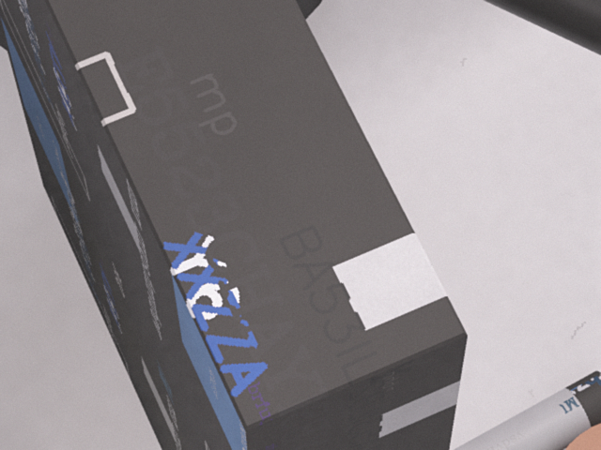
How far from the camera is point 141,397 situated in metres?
0.809

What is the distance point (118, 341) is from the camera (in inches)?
31.66

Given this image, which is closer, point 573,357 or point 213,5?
point 213,5

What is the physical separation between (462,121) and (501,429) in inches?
4.97

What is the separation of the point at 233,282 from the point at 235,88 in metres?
0.050

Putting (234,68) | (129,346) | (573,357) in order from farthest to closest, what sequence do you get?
(573,357), (129,346), (234,68)

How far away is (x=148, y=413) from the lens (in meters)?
0.805

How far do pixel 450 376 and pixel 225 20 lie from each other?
10.2 cm

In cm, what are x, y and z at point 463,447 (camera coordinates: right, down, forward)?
(5.5, 7.6, 80.0)

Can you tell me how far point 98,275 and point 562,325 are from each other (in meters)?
0.172

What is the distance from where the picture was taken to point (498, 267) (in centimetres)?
84.2

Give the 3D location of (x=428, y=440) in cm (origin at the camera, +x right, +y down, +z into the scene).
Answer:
(3.3, 5.5, 59.8)

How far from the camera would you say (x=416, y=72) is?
0.873m

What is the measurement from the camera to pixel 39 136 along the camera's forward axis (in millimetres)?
771

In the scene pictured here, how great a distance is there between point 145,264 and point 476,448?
0.233 metres

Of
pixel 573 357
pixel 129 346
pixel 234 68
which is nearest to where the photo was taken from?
pixel 234 68

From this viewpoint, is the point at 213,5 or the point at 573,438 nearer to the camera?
the point at 213,5

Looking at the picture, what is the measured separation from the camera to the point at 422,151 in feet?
2.824

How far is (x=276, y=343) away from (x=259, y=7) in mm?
87

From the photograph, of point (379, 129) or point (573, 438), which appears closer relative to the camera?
point (573, 438)

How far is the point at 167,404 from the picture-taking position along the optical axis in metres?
0.710

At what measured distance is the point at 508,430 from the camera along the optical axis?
0.800 meters

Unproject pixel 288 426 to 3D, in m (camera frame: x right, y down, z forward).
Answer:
(-0.003, 0.046, 0.538)
